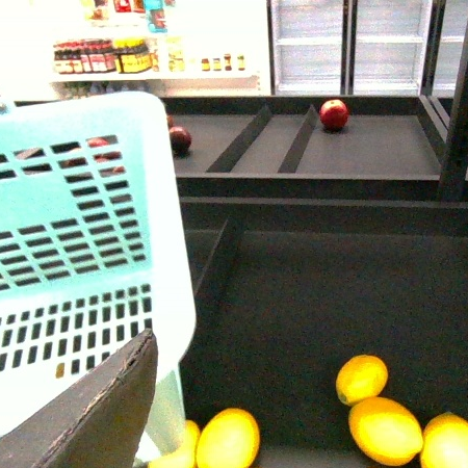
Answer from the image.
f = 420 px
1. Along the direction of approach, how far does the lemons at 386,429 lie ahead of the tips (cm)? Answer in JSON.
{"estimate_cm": 22.2}
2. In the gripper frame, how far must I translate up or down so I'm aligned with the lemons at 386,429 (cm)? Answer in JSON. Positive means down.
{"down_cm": 32.5}
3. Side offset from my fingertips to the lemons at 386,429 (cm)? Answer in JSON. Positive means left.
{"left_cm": -9.3}
